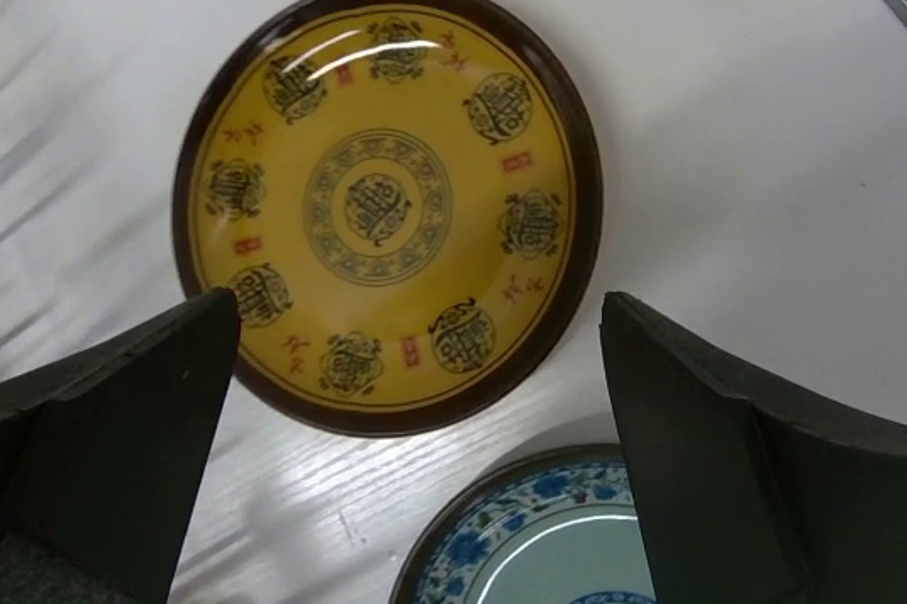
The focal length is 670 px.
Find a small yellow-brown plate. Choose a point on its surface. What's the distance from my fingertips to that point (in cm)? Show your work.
Where the fingertips would meet: at (415, 308), depth ≈ 14.9 cm
Small yellow-brown plate: at (387, 180), depth ≈ 23.2 cm
Forward = object depth - fingertip depth = 23.2 - 14.9 = 8.3 cm
Right of the fingertips ≈ -1.3 cm
Down from the fingertips ≈ -3.4 cm
Distance = √(forward² + right² + down²) = √(8.3² + (-1.3)² + (-3.4)²) = 9.1 cm
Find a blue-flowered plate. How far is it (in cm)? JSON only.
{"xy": [538, 553], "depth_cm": 20.7}
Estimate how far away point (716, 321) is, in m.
0.20
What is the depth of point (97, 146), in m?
0.27
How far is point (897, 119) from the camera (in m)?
0.19
